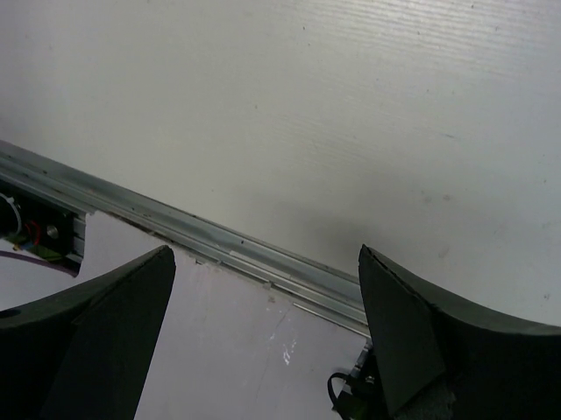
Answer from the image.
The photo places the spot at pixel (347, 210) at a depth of 33 cm.
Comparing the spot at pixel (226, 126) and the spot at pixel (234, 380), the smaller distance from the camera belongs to the spot at pixel (226, 126).
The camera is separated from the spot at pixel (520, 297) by 30 cm.
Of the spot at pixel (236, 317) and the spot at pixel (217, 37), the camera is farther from the spot at pixel (236, 317).
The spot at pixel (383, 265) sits 12 cm from the camera.
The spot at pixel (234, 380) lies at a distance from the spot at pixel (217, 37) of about 41 cm.
